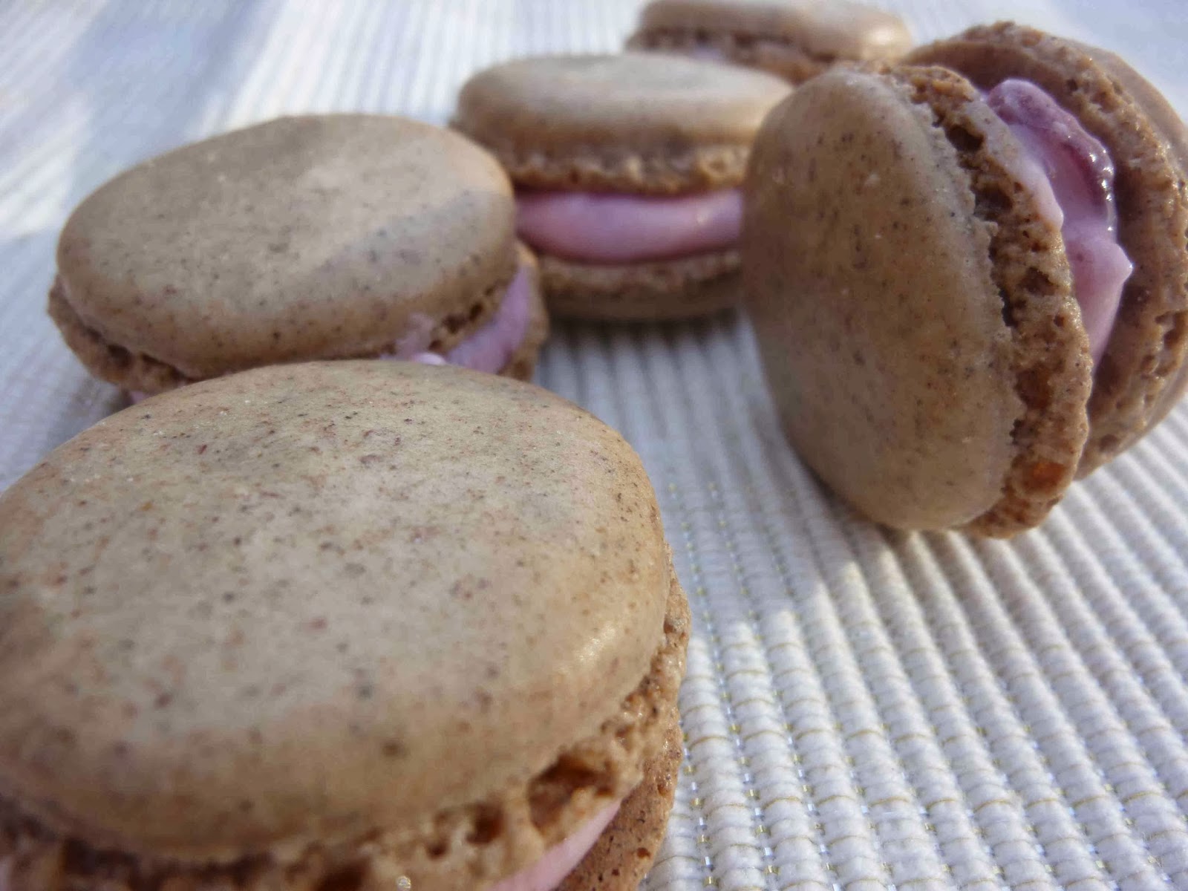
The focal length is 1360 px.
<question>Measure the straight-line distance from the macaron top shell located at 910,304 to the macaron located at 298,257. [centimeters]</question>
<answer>5.6 cm</answer>
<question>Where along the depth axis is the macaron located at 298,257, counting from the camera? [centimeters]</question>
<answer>12.6 cm</answer>
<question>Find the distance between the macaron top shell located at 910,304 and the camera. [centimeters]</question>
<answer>11.3 cm</answer>
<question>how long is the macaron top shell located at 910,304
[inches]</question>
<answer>1.6 in</answer>
